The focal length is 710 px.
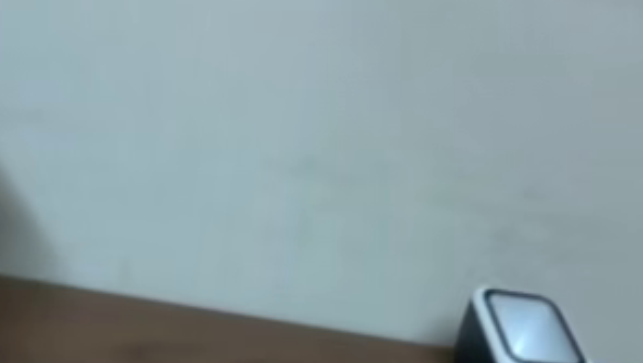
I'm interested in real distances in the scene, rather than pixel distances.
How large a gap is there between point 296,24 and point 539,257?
306 millimetres

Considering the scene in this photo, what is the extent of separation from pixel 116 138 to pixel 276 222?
0.152 metres

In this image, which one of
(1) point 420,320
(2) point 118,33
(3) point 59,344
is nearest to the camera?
(3) point 59,344

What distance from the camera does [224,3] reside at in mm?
575

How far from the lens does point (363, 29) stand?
0.590 meters

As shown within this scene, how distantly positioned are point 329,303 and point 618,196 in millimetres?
282

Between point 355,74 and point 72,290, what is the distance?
0.305 meters

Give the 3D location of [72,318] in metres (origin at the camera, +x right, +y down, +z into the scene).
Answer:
(-0.202, 0.111, 0.562)

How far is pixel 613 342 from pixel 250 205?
385 millimetres

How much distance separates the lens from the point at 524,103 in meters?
0.618

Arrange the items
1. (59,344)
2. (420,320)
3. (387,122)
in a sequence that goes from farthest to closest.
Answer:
(420,320), (387,122), (59,344)

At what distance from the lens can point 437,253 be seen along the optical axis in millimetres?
645

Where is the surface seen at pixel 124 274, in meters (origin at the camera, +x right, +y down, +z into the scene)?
(-0.175, 0.083, 0.622)

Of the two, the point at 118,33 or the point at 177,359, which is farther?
the point at 118,33

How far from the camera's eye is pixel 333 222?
627 mm

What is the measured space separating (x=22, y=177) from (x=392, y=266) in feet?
1.077

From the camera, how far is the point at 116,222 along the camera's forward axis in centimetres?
60.9

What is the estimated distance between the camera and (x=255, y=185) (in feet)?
2.009

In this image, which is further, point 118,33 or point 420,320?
point 420,320

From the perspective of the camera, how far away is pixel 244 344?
0.585m

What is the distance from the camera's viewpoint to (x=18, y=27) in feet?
1.852

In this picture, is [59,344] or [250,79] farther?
[250,79]

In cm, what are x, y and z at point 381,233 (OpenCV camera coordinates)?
(5.3, 4.8, 63.4)
